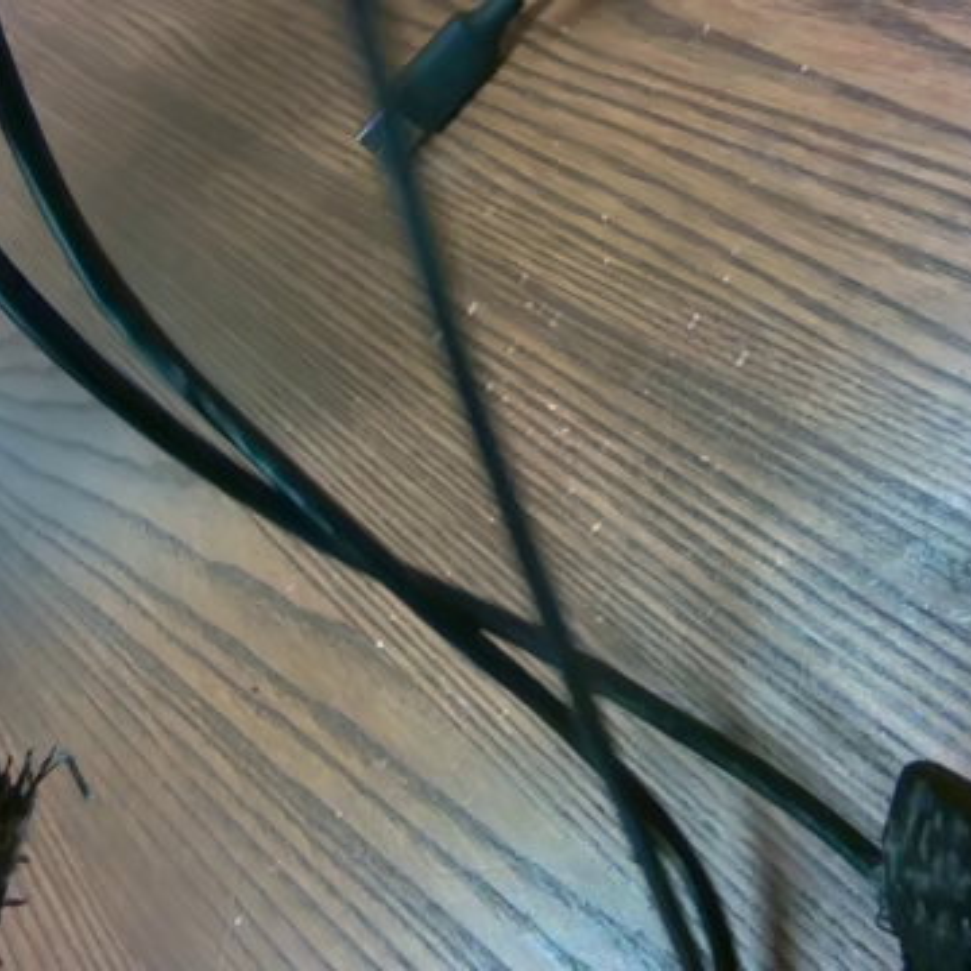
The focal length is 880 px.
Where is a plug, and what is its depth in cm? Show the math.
Pixel: (432, 84)
Endpoints: (421, 51), (469, 99)
Size in pixels = √((469 - 421)² + (99 - 51)²) = 68 px
Physical size ≈ 1.7 cm
Distance = focal length · physical size / size in pixels = 880 · 1.7 / 68 = 22.0 cm
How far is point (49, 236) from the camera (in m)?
0.317
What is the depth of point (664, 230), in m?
0.176
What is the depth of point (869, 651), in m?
0.145
